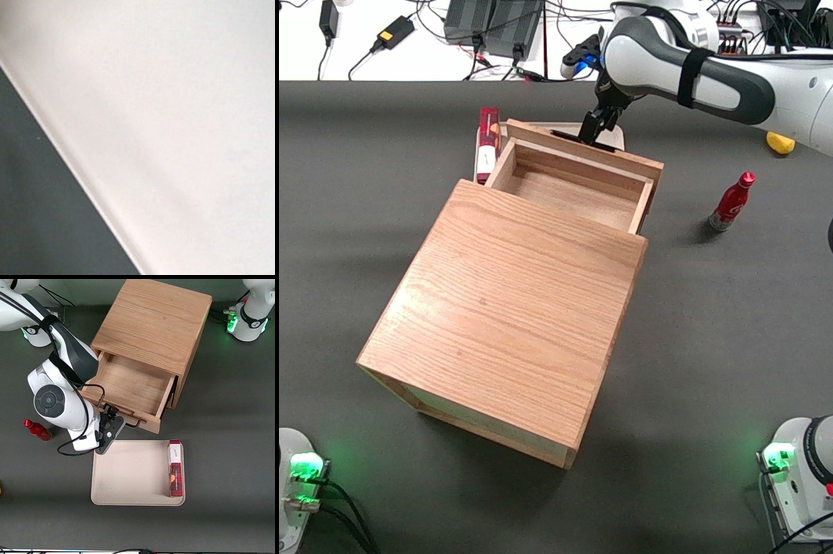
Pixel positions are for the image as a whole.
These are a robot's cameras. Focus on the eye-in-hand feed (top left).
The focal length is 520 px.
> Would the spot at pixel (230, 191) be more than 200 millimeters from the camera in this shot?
Yes.
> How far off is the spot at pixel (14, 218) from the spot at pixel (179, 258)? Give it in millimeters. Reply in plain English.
The estimated distance from the spot at pixel (14, 218) to the spot at pixel (179, 258) is 131 millimeters.
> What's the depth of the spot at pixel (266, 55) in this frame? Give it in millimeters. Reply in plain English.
The spot at pixel (266, 55) has a depth from the camera of 372 millimeters.
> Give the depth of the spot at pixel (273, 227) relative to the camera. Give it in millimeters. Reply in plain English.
The camera sees the spot at pixel (273, 227) at a depth of 371 millimeters.
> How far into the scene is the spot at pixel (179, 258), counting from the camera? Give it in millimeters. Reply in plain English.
Measured from the camera, the spot at pixel (179, 258) is 378 millimeters away.
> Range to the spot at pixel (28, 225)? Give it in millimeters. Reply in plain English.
From the lens, the spot at pixel (28, 225) is about 393 millimeters away.
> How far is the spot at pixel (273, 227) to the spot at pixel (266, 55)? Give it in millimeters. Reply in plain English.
The actual distance between the spot at pixel (273, 227) and the spot at pixel (266, 55) is close to 121 millimeters.
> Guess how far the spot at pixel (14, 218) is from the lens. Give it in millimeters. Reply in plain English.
The spot at pixel (14, 218) is at a depth of 395 millimeters.
